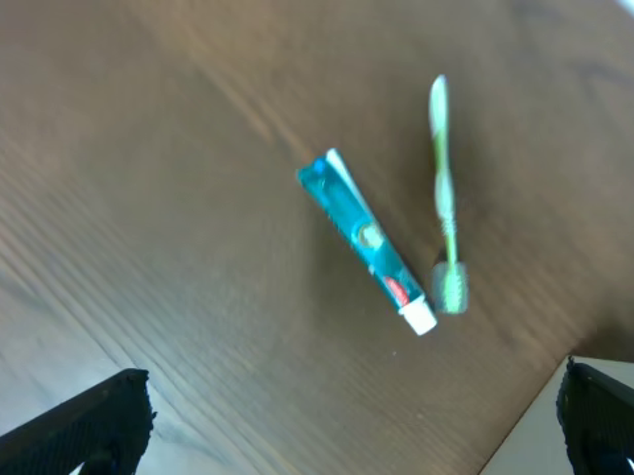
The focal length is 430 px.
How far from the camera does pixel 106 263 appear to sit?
29.1cm

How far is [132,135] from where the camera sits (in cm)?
31.0

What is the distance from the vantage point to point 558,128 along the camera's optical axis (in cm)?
35.9

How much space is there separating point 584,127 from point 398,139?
0.578 feet

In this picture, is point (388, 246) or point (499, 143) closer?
point (388, 246)

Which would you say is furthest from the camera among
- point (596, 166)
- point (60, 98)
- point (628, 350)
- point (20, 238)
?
point (596, 166)

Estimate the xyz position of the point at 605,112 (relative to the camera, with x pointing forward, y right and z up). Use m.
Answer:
(0.369, 0.262, 0.113)

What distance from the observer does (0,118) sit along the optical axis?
0.30m

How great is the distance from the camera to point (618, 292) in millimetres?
338

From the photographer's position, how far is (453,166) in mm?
338

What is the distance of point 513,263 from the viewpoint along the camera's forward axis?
33.0 centimetres

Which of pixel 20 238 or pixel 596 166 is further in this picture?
pixel 596 166

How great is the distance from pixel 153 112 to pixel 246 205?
0.308ft

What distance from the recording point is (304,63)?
1.109 ft

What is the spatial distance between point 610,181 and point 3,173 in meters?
0.47

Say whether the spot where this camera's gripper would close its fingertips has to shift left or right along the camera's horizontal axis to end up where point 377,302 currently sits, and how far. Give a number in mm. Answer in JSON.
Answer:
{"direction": "right", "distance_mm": 38}

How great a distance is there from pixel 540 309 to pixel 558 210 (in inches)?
3.36

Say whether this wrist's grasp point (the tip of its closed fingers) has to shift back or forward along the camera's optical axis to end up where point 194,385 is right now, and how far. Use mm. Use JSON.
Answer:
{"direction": "forward", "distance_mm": 190}

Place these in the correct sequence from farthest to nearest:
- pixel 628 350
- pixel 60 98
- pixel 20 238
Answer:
pixel 628 350, pixel 60 98, pixel 20 238

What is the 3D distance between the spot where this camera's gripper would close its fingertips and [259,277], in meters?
0.21

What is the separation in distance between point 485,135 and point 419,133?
58 millimetres

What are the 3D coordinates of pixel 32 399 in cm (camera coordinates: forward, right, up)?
(27.1, -17.3, -9.9)

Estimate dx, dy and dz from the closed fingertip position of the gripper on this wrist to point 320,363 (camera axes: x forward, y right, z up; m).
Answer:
(0.202, -0.003, -0.053)

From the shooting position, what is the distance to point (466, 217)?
13.08 inches

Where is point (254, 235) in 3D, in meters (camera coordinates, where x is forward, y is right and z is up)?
(0.308, -0.044, 0.001)

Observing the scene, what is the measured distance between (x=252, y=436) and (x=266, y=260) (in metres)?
0.12
